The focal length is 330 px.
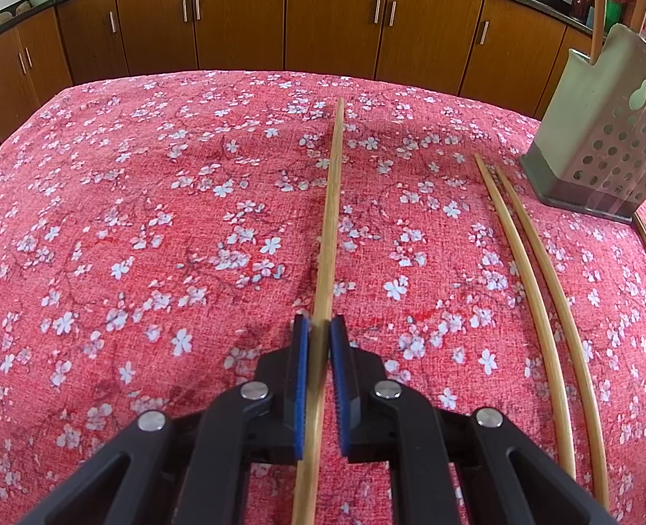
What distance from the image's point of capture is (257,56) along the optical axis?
1.150 meters

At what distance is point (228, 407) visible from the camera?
0.236 feet

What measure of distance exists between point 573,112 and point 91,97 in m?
0.416

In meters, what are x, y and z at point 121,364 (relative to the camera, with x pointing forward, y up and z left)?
(0.112, -0.042, 0.081)

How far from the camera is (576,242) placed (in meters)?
0.176

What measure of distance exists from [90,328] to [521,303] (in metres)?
0.206

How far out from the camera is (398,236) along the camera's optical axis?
0.165m

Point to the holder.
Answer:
(614, 149)

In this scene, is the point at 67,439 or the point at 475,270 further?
the point at 475,270

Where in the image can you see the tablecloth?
(102, 246)

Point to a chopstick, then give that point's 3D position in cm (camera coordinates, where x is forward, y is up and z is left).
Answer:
(329, 230), at (15.5, 1.5, -0.3)

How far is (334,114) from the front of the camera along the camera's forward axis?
0.231m

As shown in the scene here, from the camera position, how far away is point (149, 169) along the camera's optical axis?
0.590 ft

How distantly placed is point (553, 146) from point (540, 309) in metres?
0.126

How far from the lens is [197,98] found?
23.9 cm

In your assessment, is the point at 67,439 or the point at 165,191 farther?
the point at 165,191

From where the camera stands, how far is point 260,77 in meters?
0.266

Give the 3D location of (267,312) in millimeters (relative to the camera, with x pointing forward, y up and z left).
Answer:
(134, -20, 23)

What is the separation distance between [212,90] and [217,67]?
121.1 centimetres

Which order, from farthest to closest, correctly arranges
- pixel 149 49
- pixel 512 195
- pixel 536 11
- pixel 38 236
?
pixel 149 49, pixel 536 11, pixel 512 195, pixel 38 236
